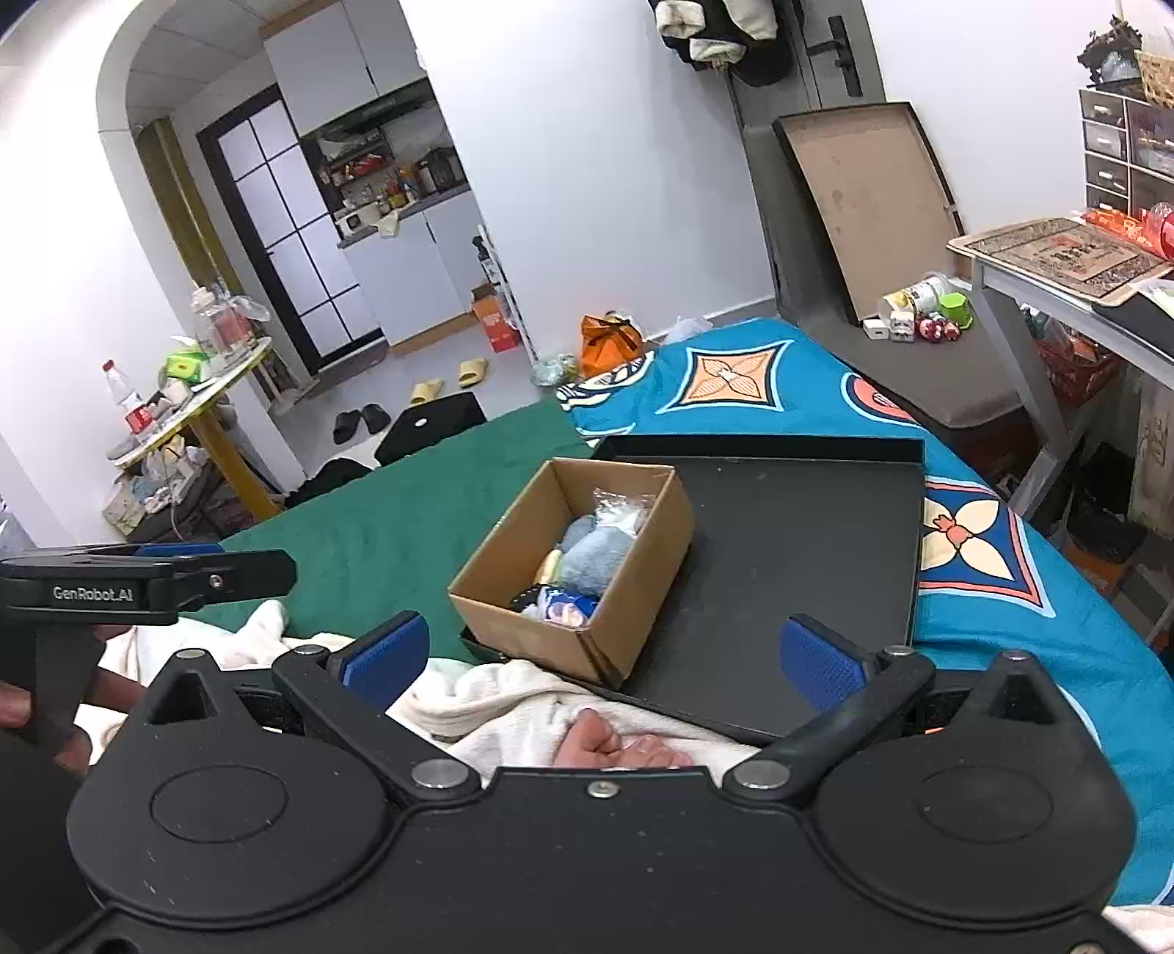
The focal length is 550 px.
In this image, the depth of the green cloth is roughly seventy-five centimetres.
The width across the cardboard box at x=601, y=654 works out to eighteen centimetres.
From the look of it, the cardboard box at x=601, y=654 is forty-one centimetres from the camera.
The actual distance between the cardboard box at x=601, y=654 and the green cloth at x=376, y=548 is close to forty-eight centimetres.
Seen from the camera, the blue patterned cover lies at a depth of thirty-nine centimetres.
